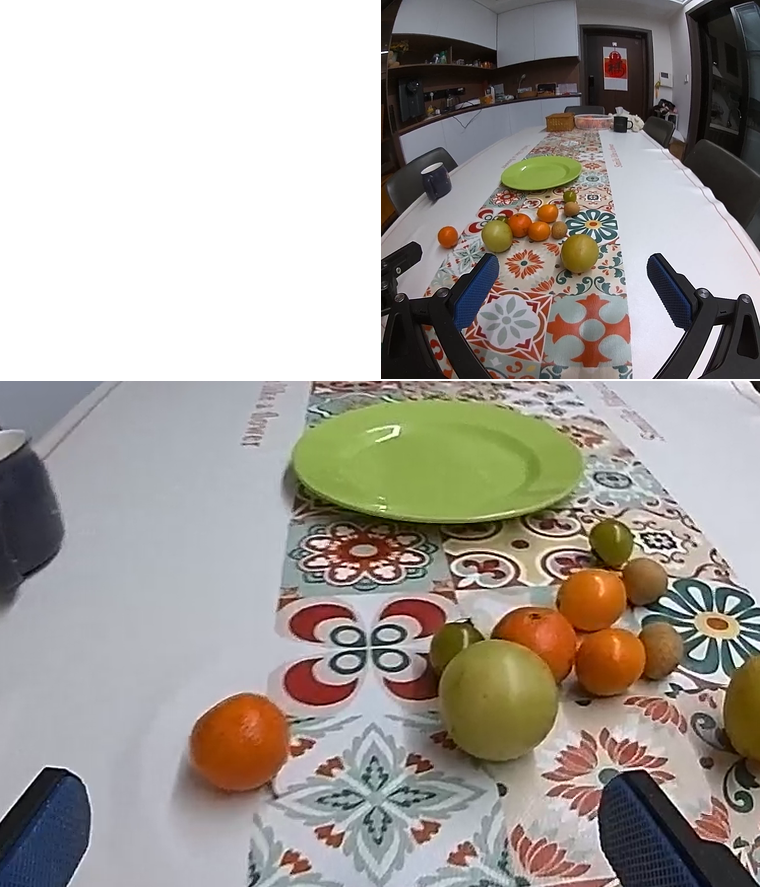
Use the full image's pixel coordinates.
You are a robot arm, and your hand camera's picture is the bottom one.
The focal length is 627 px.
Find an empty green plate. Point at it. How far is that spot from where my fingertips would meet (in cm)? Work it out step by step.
Where the fingertips would meet: at (342, 761), depth ~ 13.1 cm
Empty green plate: at (435, 459), depth ~ 48.2 cm
Forward = object depth - fingertip depth = 48.2 - 13.1 = 35.1 cm
Right of the fingertips ~ 7.3 cm
Down from the fingertips ~ -14.5 cm
Total distance = sqrt(forward**2 + right**2 + down**2) = sqrt(35.1**2 + 7.3**2 + (-14.5)**2) = 38.7 cm
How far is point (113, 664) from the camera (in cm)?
31.6
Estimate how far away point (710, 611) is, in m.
0.323
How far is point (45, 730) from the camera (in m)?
0.279
